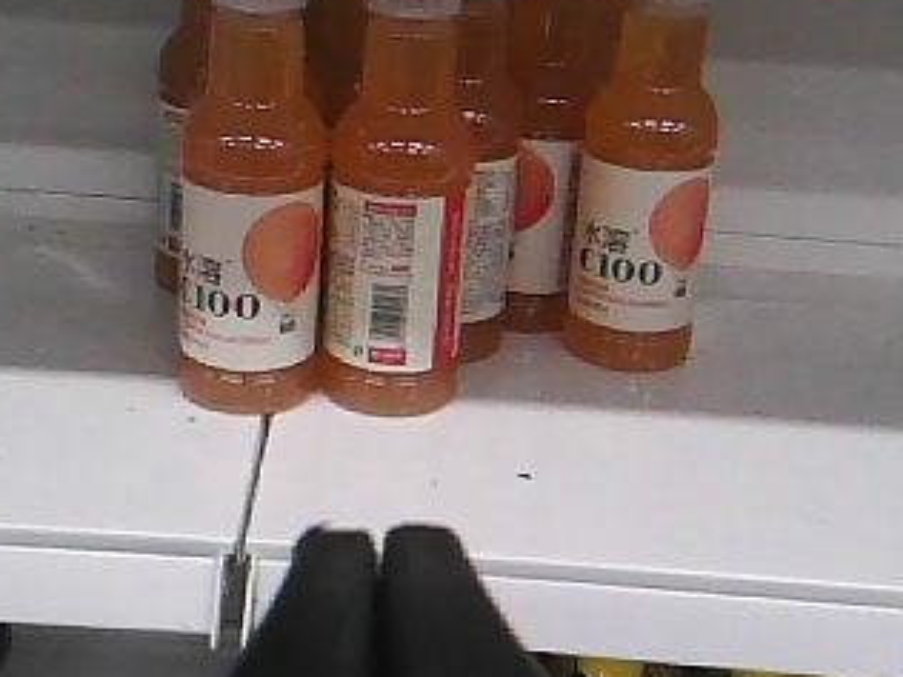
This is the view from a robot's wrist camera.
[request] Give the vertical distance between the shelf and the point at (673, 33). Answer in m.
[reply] 0.165 meters
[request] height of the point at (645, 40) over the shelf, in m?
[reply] 0.160 meters
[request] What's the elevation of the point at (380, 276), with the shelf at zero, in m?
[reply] 0.068 meters
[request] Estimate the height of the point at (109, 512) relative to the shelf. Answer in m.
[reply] 0.000 meters
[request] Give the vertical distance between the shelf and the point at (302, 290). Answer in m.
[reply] 0.058 meters
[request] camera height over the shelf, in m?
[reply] 0.303 meters
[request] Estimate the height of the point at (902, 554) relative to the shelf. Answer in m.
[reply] 0.000 meters
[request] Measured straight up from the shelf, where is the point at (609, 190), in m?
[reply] 0.089 meters
